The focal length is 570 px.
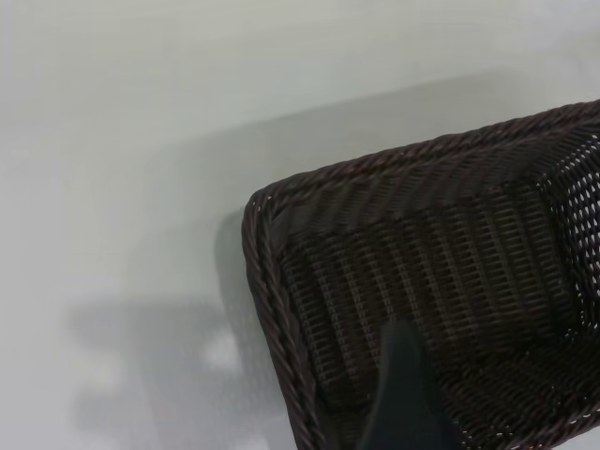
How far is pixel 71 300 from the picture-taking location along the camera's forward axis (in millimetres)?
399

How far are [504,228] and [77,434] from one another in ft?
1.162

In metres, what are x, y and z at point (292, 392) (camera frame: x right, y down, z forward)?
(-0.008, 0.091, 0.325)

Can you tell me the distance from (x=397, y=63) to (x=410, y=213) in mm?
136

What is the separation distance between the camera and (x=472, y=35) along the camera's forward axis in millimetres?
519

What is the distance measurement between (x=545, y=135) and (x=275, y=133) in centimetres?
19.8

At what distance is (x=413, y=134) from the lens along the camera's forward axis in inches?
19.20

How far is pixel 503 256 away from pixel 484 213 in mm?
38

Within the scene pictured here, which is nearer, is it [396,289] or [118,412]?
[118,412]

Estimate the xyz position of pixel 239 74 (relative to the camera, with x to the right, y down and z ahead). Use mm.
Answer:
(-53, -126, 460)

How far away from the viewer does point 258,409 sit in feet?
1.356

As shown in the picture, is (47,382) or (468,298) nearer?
(47,382)

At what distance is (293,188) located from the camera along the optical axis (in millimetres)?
347

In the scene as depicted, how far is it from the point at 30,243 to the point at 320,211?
0.201m

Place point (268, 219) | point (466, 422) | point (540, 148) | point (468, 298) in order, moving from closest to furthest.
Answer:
point (268, 219), point (466, 422), point (540, 148), point (468, 298)

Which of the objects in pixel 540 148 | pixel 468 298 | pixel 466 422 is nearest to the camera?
pixel 466 422

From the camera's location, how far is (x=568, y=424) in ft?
1.150

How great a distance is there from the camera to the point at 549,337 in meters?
0.461

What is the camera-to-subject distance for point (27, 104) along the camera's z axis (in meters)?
0.418

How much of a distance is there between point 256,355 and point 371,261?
113mm

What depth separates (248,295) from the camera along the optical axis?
1.405 ft

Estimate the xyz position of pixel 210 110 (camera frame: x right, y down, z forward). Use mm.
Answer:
(-75, -95, 449)

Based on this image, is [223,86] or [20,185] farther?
[223,86]
